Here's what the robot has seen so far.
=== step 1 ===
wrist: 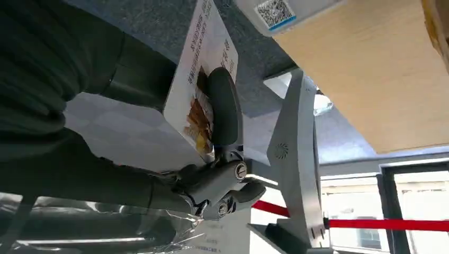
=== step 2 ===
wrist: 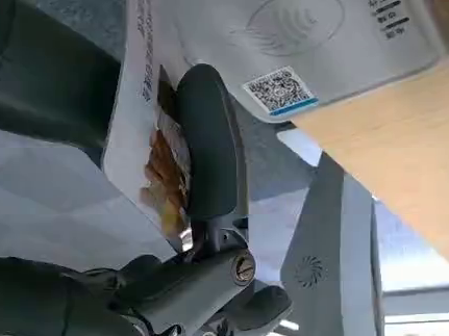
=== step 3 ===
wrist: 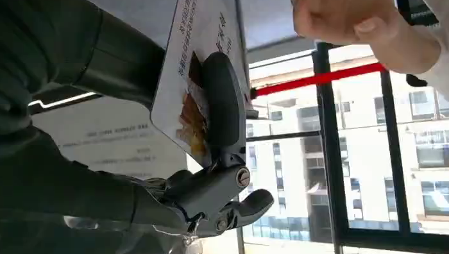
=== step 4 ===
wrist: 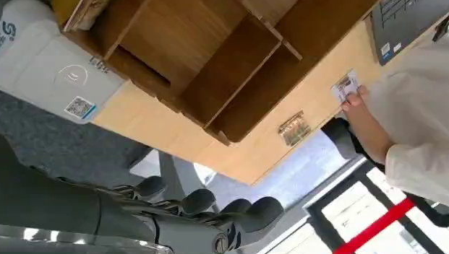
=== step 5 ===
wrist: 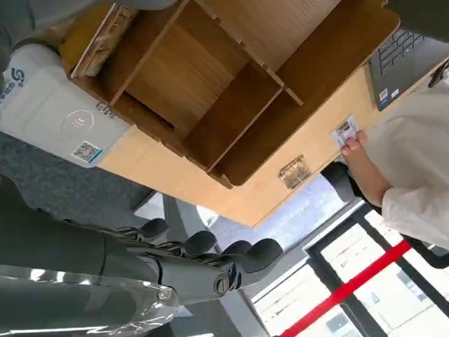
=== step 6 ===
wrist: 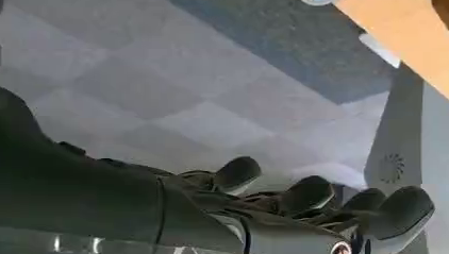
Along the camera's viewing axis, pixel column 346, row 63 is 5.9 feet out.
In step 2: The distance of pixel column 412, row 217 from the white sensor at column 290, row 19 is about 0.8 feet.
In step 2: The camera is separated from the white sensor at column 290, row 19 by 0.5 feet.
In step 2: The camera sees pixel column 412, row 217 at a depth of 1.1 feet.
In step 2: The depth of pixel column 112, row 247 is 8.7 feet.
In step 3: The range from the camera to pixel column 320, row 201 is 11.5 feet.
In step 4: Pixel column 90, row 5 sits 0.7 feet from the camera.
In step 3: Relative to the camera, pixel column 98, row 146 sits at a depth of 12.4 feet.
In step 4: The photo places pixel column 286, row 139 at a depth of 2.1 feet.
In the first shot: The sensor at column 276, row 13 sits 0.5 feet from the camera.
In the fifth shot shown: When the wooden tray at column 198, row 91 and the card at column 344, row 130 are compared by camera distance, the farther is the card.
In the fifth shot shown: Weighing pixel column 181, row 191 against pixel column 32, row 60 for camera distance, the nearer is pixel column 32, row 60.
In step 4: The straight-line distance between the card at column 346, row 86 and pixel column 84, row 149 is 4.0 feet.
